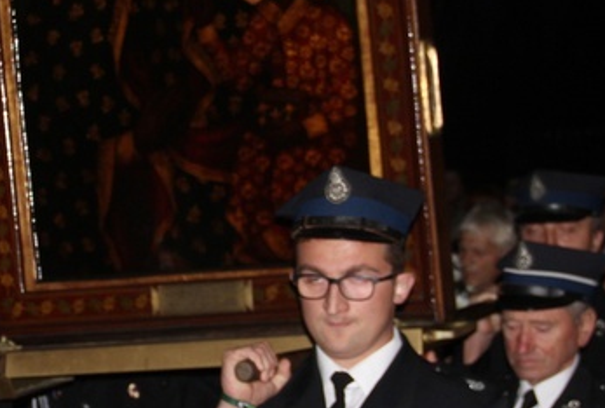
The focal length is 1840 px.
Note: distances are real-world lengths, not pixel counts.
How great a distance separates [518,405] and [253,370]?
1.46 metres

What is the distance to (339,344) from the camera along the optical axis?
415 centimetres

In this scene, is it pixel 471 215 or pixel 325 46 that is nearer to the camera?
pixel 325 46

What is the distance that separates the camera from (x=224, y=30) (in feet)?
17.1

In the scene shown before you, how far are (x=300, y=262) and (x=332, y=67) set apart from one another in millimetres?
1060

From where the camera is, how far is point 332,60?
5.13 metres

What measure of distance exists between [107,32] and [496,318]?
174 centimetres

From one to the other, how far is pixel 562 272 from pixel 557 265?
0.09ft

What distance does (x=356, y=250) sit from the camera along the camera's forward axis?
4170mm

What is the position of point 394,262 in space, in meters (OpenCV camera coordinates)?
(0.21, 0.13, 4.22)

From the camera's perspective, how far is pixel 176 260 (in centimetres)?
532

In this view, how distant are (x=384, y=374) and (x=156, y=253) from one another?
1.29 metres

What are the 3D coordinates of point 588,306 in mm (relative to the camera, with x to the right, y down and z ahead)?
(873, 311, 5648)

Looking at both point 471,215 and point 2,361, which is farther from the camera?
point 471,215

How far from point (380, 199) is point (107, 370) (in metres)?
1.33

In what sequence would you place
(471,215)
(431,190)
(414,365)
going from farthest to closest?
1. (471,215)
2. (431,190)
3. (414,365)

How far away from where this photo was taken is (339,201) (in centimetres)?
423

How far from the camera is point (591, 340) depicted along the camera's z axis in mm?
6282

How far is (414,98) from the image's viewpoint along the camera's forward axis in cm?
506

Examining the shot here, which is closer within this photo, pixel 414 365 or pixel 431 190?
pixel 414 365

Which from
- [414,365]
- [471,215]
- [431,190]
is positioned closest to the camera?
[414,365]

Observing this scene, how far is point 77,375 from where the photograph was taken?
17.4 feet

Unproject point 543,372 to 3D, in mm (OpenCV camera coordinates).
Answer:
(712, 498, 5476)
